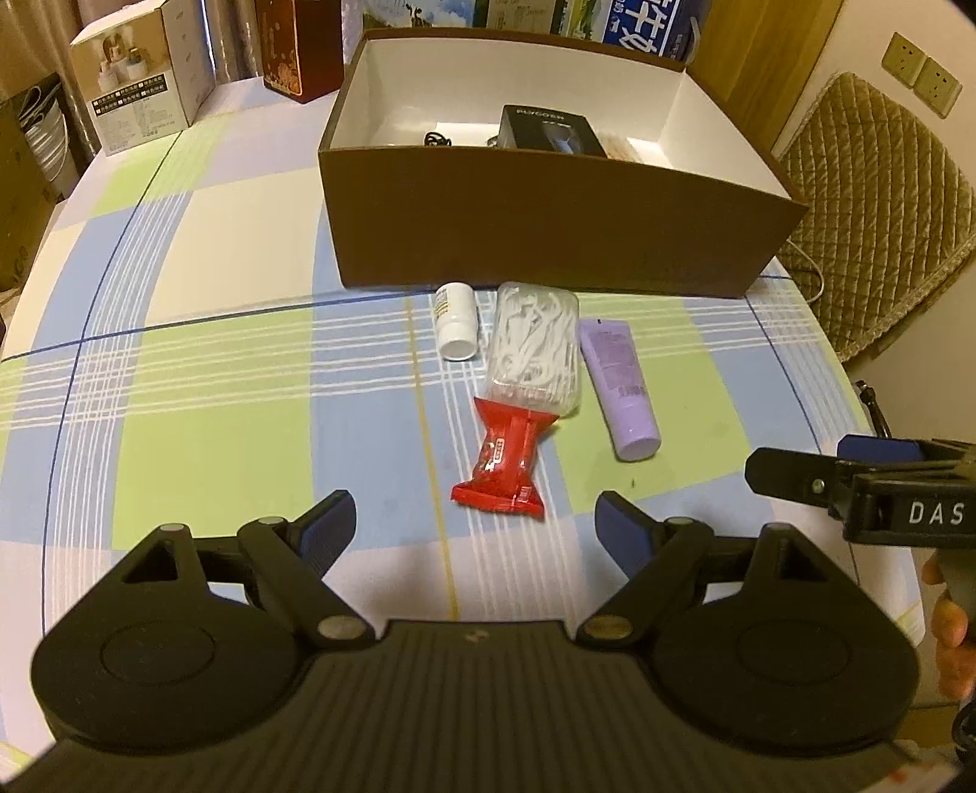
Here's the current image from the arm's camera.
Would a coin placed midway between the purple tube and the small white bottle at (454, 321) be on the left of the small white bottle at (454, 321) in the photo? no
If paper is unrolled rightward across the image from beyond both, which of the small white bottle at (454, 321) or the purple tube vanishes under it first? the small white bottle
